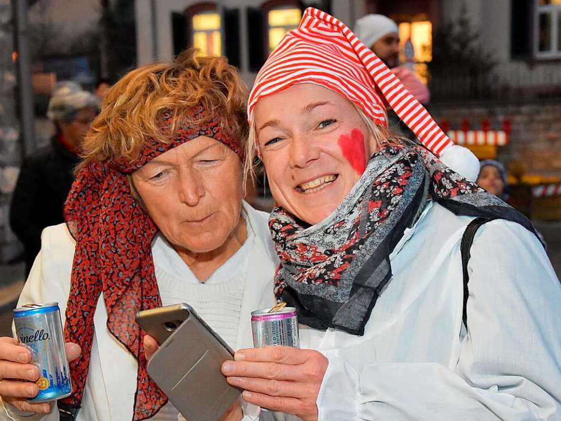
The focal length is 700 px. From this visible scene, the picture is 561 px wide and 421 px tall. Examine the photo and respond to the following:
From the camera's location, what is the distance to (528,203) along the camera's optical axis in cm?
980

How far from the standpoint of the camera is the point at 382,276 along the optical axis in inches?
62.9

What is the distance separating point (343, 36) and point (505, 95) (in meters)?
10.9

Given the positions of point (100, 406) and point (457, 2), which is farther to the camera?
point (457, 2)

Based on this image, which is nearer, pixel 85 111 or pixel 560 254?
pixel 85 111

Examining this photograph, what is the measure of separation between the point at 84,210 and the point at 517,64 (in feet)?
37.2

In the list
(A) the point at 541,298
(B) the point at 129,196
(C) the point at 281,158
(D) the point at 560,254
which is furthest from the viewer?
(D) the point at 560,254

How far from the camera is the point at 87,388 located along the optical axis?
2.13 meters

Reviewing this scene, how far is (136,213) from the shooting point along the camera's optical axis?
221 cm

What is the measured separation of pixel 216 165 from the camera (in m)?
2.13

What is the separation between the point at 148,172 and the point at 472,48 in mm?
10807

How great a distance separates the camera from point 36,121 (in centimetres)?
859

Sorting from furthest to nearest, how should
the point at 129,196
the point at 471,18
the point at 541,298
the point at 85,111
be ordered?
the point at 471,18 → the point at 85,111 → the point at 129,196 → the point at 541,298

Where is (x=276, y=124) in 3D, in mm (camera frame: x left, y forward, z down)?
(11, 1827, -227)

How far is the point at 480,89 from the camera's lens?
1198cm

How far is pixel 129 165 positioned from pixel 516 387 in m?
1.27

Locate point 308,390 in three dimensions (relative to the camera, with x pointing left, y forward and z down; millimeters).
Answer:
(-57, 1426, 369)

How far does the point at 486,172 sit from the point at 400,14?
6.59m

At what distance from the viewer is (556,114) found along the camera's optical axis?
1188 cm

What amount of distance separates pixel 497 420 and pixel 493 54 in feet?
37.9

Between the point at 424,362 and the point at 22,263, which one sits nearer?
the point at 424,362

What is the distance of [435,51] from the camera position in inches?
463

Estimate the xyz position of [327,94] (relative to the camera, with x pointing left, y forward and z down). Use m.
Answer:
(-0.12, 1.81, -0.30)
